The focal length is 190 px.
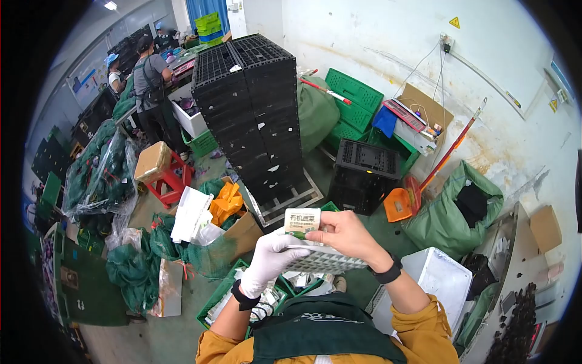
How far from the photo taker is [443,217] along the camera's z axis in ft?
3.51

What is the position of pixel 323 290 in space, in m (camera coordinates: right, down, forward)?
(0.109, 0.687, 1.161)

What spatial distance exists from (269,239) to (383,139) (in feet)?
5.50

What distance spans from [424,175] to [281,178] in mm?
1319

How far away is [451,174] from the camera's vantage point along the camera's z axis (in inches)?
41.81

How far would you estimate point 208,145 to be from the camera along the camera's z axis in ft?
5.62

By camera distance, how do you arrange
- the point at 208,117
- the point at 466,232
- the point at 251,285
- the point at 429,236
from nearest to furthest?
1. the point at 251,285
2. the point at 208,117
3. the point at 466,232
4. the point at 429,236

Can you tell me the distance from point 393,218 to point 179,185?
6.384 ft

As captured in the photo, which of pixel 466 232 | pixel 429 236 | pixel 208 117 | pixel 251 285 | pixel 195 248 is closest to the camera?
pixel 251 285

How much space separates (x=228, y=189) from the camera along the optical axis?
3.260 feet

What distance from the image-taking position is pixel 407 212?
154.9 cm

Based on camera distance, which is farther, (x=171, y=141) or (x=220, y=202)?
(x=171, y=141)

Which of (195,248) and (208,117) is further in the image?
(195,248)

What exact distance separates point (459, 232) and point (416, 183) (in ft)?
1.92

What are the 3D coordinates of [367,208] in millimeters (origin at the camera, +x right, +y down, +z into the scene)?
(530, 150, 1574)

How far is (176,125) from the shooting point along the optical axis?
1674mm

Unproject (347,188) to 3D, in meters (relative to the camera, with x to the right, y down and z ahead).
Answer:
(0.348, -0.032, 1.619)

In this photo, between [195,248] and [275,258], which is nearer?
[275,258]

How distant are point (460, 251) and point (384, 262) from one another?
4.288ft

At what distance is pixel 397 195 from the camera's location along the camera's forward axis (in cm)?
165.8

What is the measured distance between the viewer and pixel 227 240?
0.89m

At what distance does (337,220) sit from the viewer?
11.49 inches

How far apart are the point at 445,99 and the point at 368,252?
1.21m
